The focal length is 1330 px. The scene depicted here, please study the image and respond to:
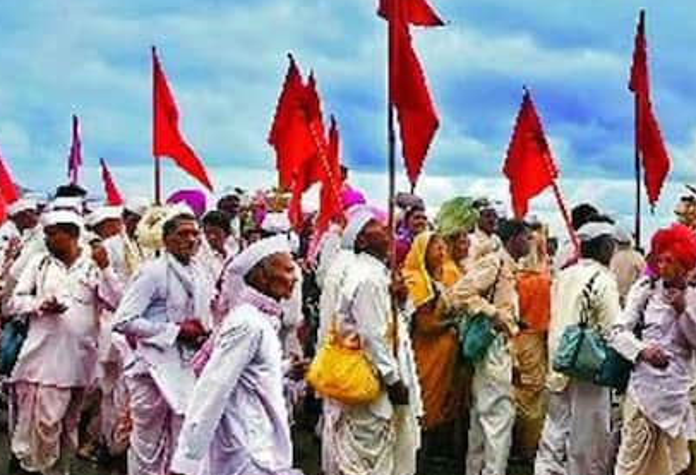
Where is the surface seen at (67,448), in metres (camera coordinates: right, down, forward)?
(-1.83, 1.38, 8.83)

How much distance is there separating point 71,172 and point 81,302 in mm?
7217

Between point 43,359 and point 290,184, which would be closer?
point 43,359

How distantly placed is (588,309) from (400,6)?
2.25 metres

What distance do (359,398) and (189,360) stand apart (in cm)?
100

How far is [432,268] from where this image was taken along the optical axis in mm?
9530

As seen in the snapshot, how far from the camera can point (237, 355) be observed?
223 inches

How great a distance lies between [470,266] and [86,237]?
2.74 m

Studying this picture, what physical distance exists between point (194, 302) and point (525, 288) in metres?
2.90

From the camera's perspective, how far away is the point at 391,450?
772 cm

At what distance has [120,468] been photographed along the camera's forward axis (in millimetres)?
8799

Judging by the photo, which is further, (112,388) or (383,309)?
(112,388)

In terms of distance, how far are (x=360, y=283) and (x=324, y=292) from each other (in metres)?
0.73

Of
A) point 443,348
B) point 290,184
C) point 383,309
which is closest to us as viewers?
point 383,309

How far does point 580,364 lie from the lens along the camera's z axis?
8.22m

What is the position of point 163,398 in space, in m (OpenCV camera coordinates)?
(-1.03, 0.91, 7.55)

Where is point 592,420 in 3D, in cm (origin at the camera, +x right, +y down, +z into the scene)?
(161, 121, 872)

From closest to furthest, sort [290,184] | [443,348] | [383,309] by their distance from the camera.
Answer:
[383,309]
[443,348]
[290,184]

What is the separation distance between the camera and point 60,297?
8.62 metres

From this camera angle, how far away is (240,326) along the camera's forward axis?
5693 mm

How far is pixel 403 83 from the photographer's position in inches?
334

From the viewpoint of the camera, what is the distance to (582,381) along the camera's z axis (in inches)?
340
